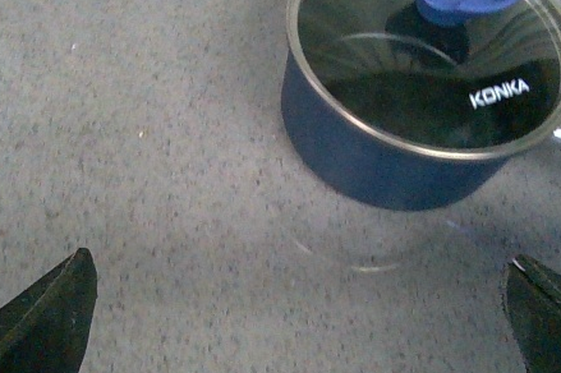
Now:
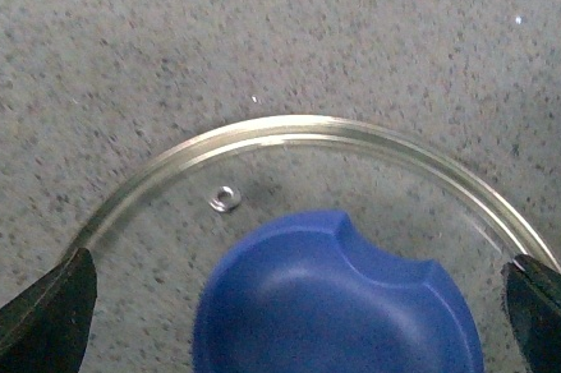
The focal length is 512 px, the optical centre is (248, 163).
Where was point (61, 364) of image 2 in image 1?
on the gripper
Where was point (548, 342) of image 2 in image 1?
on the gripper
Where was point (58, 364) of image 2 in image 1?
on the gripper
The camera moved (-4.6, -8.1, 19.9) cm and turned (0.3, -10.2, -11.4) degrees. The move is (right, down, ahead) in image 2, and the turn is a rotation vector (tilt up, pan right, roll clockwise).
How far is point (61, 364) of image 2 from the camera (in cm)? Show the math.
Match in image 1: it moves with the camera, so can't triangulate
Depth by eye ≈ 8.6 cm
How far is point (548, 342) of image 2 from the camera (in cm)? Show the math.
Match in image 1: it moves with the camera, so can't triangulate
Depth by eye ≈ 8.7 cm
